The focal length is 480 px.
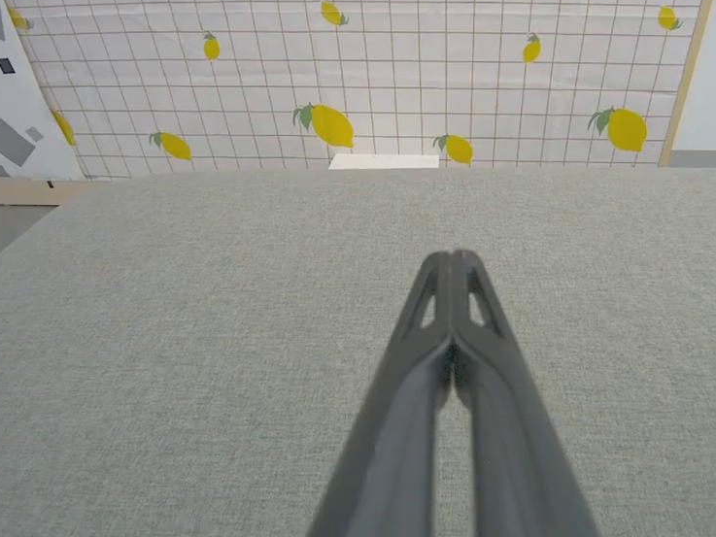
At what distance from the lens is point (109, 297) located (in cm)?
35.3

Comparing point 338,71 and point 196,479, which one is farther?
point 338,71

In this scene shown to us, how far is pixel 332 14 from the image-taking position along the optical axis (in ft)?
2.73

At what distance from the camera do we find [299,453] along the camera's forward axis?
0.24 m

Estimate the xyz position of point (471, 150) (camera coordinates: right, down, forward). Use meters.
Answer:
(0.232, -0.245, 0.948)

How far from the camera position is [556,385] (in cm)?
24.0

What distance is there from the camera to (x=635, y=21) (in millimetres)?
740

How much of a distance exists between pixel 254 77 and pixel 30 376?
0.77 m

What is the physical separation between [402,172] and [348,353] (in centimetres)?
23.9

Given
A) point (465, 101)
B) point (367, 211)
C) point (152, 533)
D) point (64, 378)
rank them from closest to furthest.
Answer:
point (152, 533) < point (64, 378) < point (367, 211) < point (465, 101)

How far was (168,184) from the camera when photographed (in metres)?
0.50

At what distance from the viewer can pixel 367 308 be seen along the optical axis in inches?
12.08

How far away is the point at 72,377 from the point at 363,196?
24.4 centimetres

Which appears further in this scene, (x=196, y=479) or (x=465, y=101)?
(x=465, y=101)

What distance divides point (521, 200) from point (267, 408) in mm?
257

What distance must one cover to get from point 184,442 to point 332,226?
7.47 inches

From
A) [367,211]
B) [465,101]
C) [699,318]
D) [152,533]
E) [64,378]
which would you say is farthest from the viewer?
[465,101]

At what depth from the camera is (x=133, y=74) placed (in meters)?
0.98

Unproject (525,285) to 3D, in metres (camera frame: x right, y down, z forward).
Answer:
(0.108, 0.011, 0.300)

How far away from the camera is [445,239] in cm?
35.2

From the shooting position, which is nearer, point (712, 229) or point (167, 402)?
point (167, 402)

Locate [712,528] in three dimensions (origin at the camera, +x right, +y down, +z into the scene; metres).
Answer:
(0.145, 0.109, 0.180)
